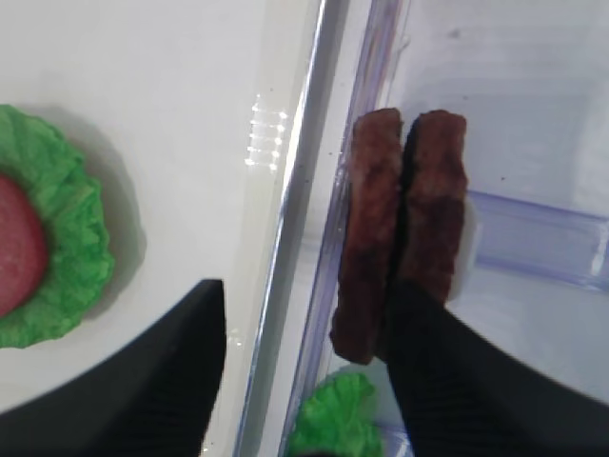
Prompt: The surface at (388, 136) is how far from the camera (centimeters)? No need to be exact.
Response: Estimated at 14 cm.

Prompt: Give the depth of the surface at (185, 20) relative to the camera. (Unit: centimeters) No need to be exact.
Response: 22 cm from the camera.

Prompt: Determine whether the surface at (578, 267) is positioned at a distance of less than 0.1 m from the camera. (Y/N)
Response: N

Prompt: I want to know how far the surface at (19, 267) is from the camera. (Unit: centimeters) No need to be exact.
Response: Looks like 22 cm.

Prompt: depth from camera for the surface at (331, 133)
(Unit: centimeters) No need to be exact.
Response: Its depth is about 22 cm.

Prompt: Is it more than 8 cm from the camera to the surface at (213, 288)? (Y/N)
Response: Y

